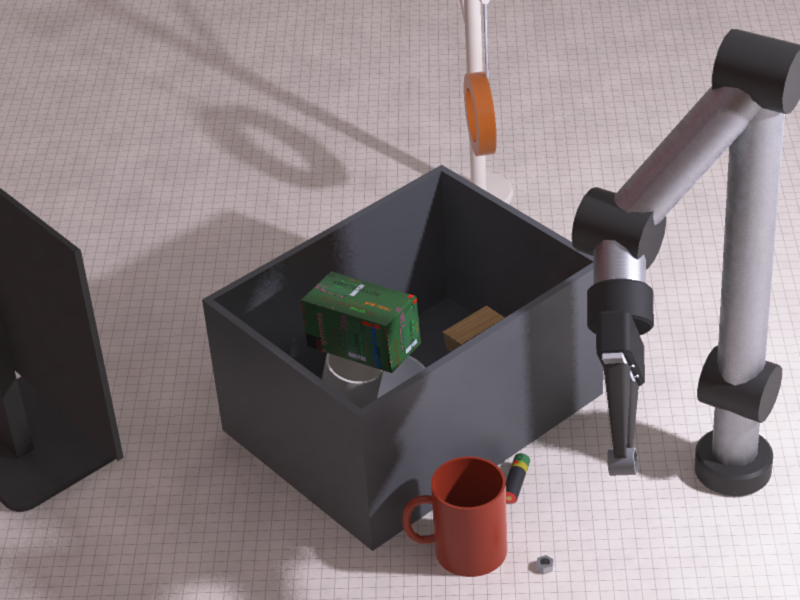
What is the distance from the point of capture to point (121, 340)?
2.584 metres

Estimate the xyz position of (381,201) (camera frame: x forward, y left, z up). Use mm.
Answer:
(2430, 24, 128)

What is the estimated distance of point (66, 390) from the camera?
2214 mm

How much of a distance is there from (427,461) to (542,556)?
0.177 metres

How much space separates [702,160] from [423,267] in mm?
662

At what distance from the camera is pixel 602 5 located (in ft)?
10.535

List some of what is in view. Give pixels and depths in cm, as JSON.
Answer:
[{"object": "box", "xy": [361, 321], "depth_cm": 225.1}]

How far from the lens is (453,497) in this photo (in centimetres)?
223.7

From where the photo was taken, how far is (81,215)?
9.246ft

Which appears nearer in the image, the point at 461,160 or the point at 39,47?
the point at 461,160

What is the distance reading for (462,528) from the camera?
215.8cm

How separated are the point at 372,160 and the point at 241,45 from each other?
0.425m

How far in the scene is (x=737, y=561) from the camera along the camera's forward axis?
2.205m

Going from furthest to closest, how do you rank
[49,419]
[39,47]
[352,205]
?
[39,47] → [352,205] → [49,419]

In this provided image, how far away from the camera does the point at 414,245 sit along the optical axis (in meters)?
2.510

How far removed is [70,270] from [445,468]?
0.503 metres

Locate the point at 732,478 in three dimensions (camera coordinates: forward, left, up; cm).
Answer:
(226.6, -40.4, -21.7)

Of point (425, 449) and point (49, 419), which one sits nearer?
point (425, 449)
